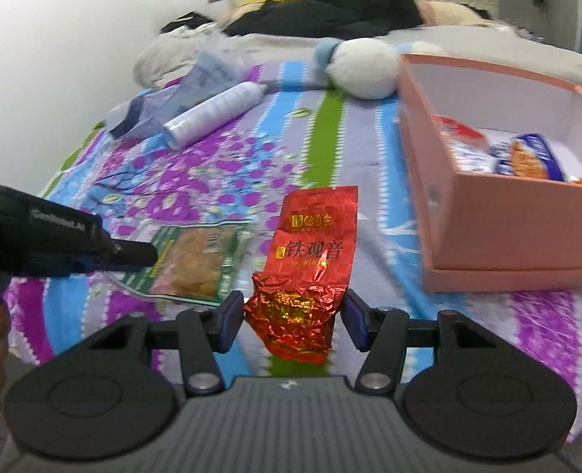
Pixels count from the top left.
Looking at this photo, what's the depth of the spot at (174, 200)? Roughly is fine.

The spot at (174, 200) appears at a camera distance of 0.35 meters.

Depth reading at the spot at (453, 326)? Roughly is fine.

The estimated depth of the spot at (453, 326) from the camera is 0.08 meters.

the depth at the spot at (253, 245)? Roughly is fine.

The range from the camera to the spot at (253, 245) is 0.28 meters.

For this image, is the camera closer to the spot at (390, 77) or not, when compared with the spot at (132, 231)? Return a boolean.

false

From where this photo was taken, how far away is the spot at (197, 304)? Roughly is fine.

The distance between the lens and the spot at (197, 304) is 0.25 meters.

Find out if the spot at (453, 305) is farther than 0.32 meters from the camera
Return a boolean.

false

